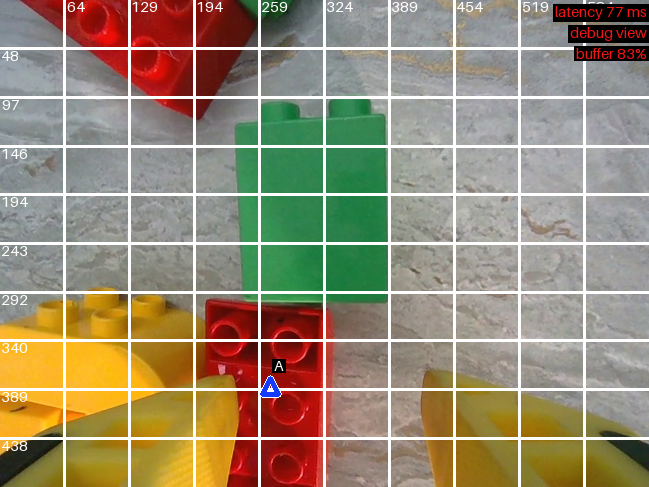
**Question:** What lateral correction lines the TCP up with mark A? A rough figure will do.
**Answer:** 15mm left, approximately.

